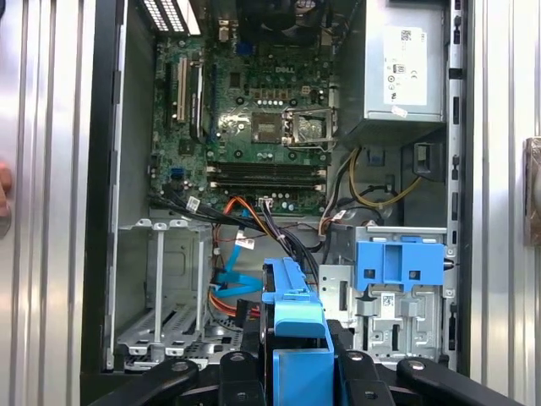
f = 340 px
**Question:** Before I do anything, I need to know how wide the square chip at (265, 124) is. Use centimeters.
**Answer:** That'd be about 4.0 cm.

